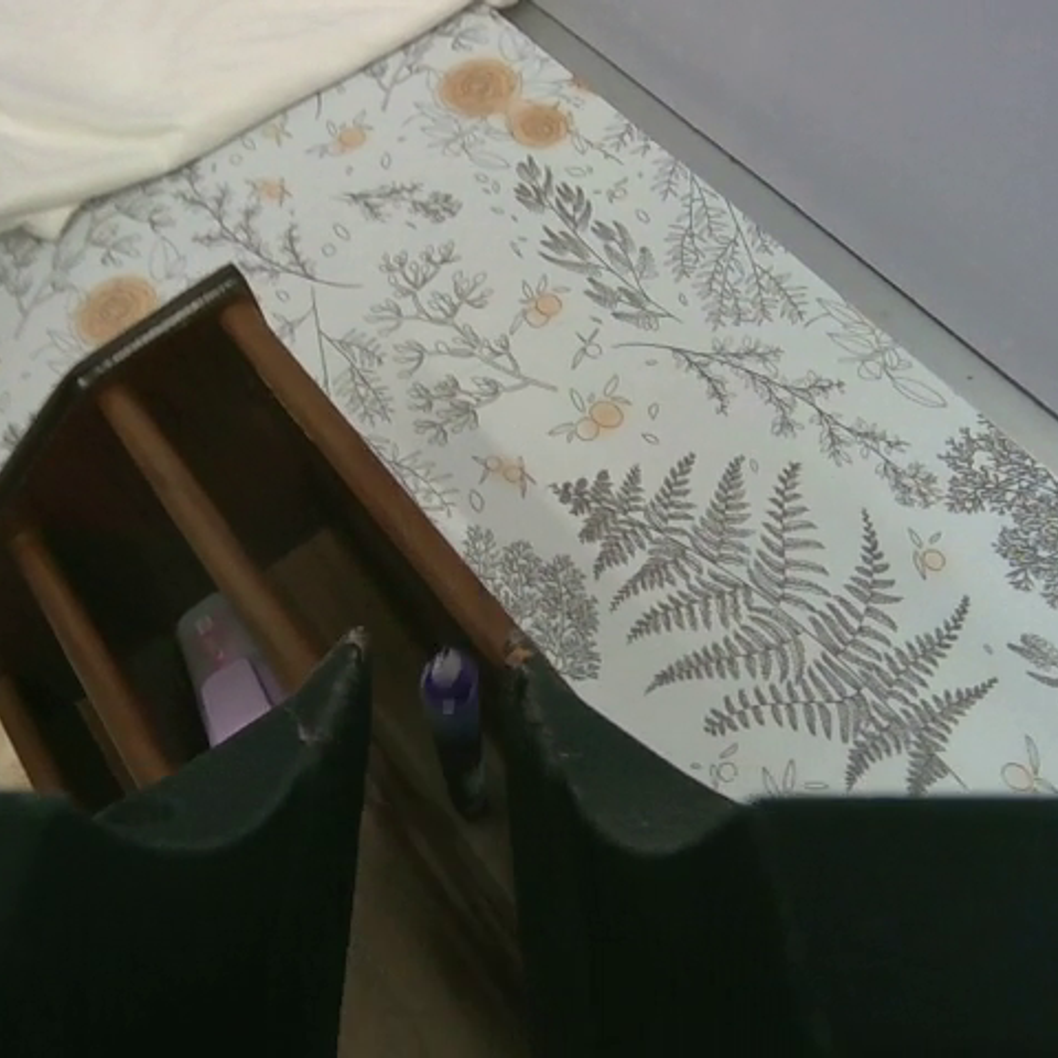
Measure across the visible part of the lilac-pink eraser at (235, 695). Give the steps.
True size ≈ 1.5 cm
Opposite edges: (203, 717), (258, 680)
Size in the image = sqrt((258 - 203)^2 + (717 - 680)^2) = 66 px
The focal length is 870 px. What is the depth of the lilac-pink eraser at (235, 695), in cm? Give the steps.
Distance from the camera = focal length * true size / size in the image = 870 * 1.5 / 66 = 19.8 cm
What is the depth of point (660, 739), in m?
0.28
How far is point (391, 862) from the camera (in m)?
0.19
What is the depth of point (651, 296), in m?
0.35
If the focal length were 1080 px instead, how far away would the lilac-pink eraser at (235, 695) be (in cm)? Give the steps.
Distance from the camera = focal length * true size / size in the image = 1080 * 1.5 / 66 = 24.5 cm
